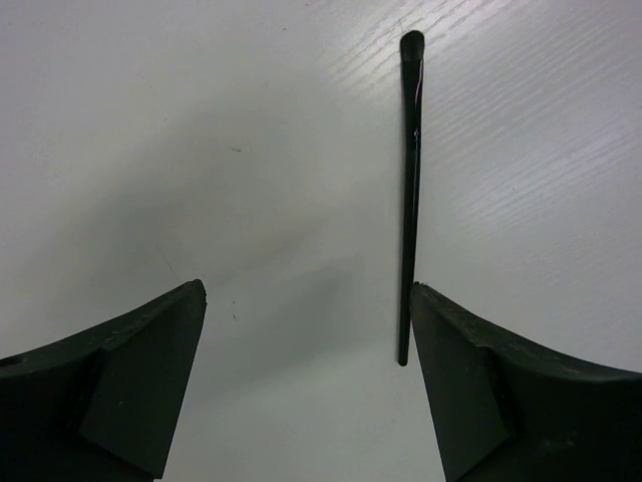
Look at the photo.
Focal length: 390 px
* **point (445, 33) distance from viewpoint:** 176mm
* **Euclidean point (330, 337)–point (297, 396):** 47mm
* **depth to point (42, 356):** 79mm
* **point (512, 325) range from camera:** 228mm
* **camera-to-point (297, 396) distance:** 243mm
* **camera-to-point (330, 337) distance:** 229mm
